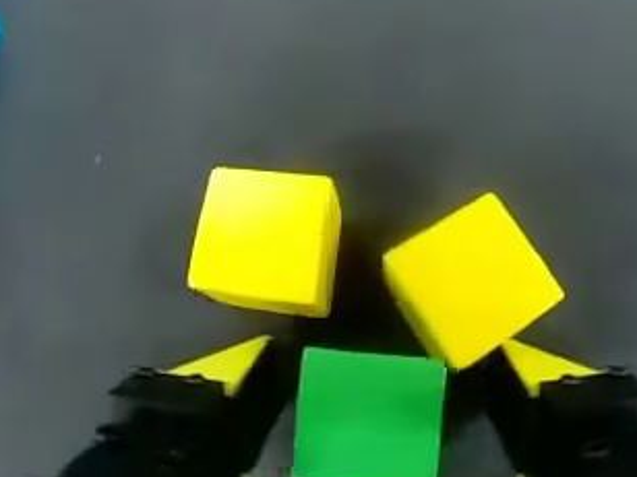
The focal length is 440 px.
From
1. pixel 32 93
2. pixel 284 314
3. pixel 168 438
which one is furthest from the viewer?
pixel 32 93

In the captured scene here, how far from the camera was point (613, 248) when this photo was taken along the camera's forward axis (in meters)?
0.109

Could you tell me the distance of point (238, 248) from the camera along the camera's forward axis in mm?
95

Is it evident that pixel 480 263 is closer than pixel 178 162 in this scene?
Yes

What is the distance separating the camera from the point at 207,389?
0.084 m

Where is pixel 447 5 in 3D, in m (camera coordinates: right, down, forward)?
(0.046, -0.088, 0.142)

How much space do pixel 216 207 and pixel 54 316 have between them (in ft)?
0.269

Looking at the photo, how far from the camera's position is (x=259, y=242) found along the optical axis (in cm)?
9.4

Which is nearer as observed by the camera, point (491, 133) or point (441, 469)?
point (441, 469)

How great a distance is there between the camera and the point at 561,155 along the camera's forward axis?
119 mm

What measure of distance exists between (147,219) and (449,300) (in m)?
0.096

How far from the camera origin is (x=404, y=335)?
0.112m

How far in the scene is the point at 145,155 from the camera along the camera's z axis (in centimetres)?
14.0

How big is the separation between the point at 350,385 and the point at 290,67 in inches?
4.17

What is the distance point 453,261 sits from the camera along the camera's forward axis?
3.41 inches

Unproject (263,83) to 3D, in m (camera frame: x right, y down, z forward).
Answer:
(-0.020, -0.052, 0.141)

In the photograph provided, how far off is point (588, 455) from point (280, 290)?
6.8 centimetres

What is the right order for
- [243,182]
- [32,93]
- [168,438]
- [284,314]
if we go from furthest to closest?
[32,93] > [284,314] > [243,182] > [168,438]

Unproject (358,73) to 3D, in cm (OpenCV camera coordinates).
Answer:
(1.2, -5.5, 13.7)

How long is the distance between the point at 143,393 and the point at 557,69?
15.6cm

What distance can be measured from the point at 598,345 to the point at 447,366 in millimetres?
53

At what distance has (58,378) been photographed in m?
0.122

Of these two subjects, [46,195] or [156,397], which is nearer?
[156,397]
